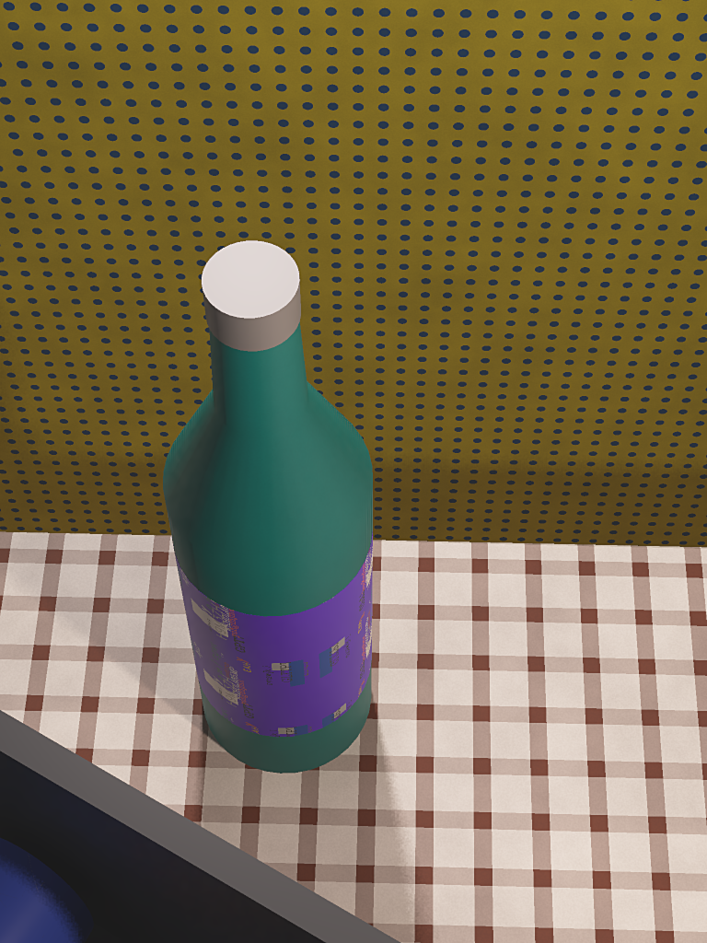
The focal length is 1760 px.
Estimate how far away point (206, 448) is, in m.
0.600
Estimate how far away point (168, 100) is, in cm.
99.9
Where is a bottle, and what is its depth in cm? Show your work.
Position in the image: (272, 529)
Endpoints: (167, 506), (372, 506)
Apparent size = 372 - 167 = 205 px
Physical size ≈ 7.3 cm
Distance = focal length × physical size / apparent size = 1760 × 7.3 / 205 = 62.7 cm
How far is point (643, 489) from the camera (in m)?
1.340
